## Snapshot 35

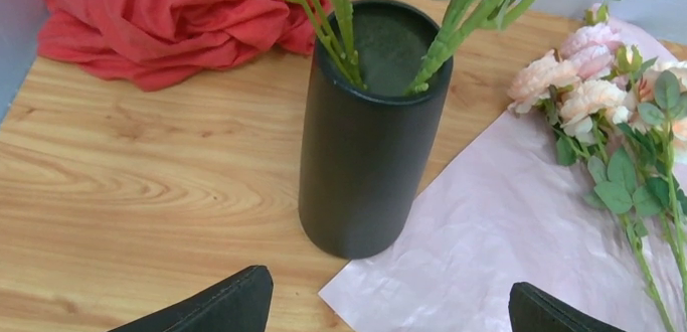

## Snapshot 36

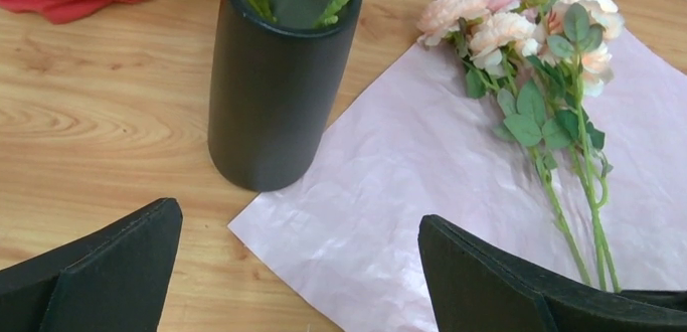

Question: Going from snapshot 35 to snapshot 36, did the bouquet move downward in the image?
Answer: no

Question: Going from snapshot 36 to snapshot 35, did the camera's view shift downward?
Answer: no

